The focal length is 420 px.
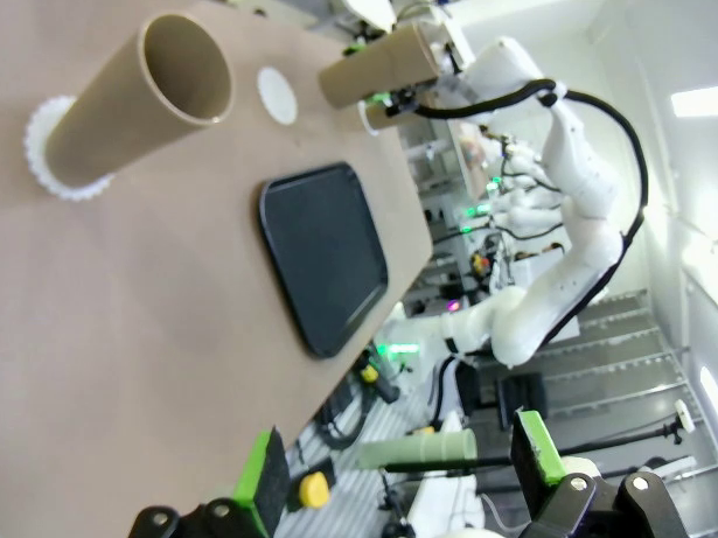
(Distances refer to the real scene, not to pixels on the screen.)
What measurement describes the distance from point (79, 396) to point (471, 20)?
4072mm

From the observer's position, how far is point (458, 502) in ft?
4.038

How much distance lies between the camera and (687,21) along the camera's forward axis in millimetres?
2091

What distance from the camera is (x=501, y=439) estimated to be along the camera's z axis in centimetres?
328.1

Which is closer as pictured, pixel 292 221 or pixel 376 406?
pixel 292 221

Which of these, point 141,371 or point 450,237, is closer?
point 141,371

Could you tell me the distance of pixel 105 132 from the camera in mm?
237

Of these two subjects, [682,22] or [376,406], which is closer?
[376,406]

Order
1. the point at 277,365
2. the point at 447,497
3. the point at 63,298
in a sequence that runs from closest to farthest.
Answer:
1. the point at 63,298
2. the point at 277,365
3. the point at 447,497

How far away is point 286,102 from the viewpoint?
0.641 meters

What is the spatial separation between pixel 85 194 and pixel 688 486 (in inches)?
155.54

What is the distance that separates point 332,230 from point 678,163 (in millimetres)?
3829

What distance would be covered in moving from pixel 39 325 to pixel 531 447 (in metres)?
0.322

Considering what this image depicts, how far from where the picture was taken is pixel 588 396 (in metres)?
3.477

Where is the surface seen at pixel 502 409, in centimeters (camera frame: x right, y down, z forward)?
(108.2, 105.5, 296.2)

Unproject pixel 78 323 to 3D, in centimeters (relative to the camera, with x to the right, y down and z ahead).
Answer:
(-22.3, 4.3, 28.4)

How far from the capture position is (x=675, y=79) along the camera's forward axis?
8.551 ft

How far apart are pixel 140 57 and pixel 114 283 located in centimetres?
20.3

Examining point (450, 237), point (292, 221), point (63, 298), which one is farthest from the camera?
point (450, 237)

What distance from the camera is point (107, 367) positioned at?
0.300 m

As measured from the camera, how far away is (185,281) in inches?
15.64

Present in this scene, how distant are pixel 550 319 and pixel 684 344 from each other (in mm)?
3870

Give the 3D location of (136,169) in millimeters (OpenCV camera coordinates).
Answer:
(-214, -96, 362)
